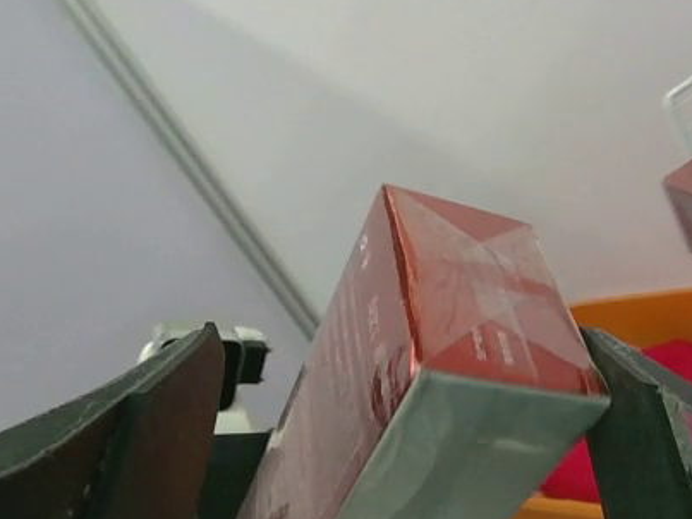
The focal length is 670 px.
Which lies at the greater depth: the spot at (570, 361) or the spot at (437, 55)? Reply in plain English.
Between the spot at (570, 361) and the spot at (437, 55), the one lying at greater depth is the spot at (437, 55).
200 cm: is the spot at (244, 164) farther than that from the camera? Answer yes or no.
No
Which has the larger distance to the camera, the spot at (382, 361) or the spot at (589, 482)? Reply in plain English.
Between the spot at (382, 361) and the spot at (589, 482), the object deeper in the scene is the spot at (589, 482).
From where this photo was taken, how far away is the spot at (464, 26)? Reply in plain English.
The spot at (464, 26) lies at roughly 64.0 cm from the camera.
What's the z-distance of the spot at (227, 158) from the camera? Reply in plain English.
The distance from the camera to the spot at (227, 158) is 96.7 cm.
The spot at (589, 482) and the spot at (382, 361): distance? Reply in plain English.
The spot at (589, 482) and the spot at (382, 361) sit about 56.4 cm from each other.
